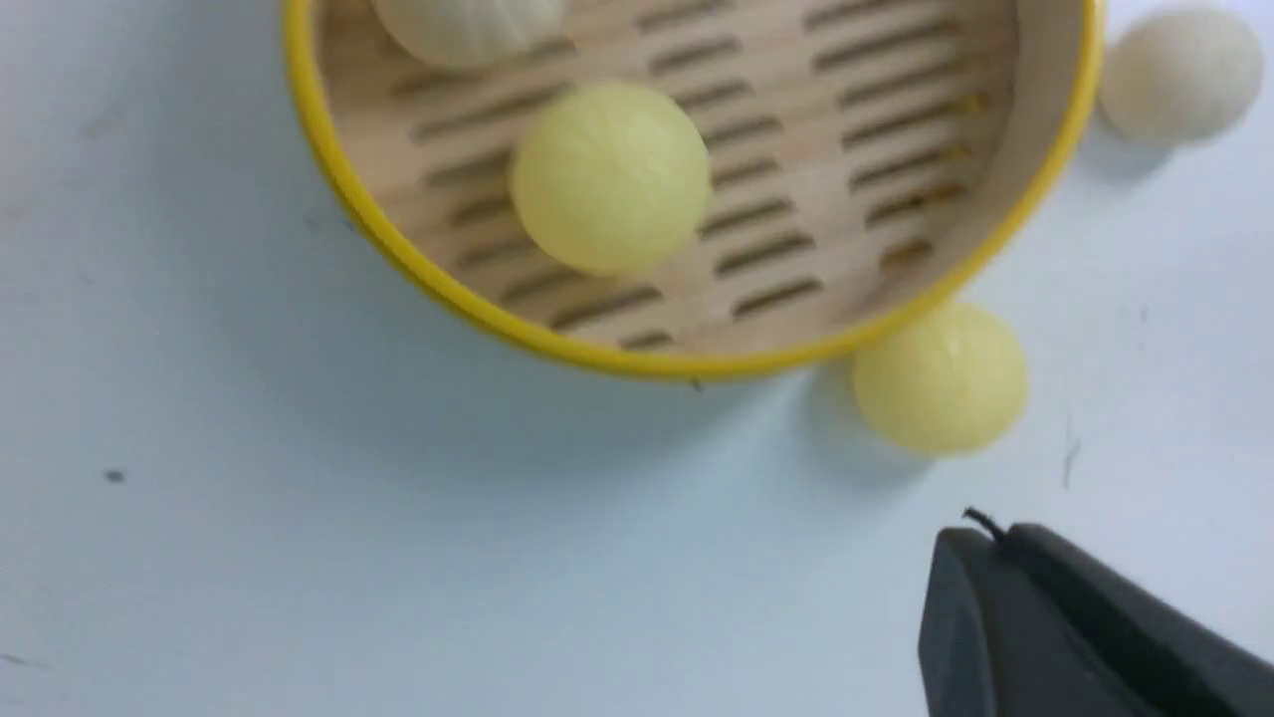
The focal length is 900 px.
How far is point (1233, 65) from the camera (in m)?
0.293
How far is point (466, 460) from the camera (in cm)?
28.7
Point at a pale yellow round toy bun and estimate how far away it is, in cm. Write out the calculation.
Location: (940, 374)
Endpoints: (871, 426), (1019, 346)
Size in the image = sqrt((1019 - 871)^2 + (426 - 346)^2) = 168 px
True size ≈ 5.0 cm
Distance = focal length * true size / size in the image = 900 * 5.0 / 168 = 26.8 cm
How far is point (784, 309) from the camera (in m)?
0.273
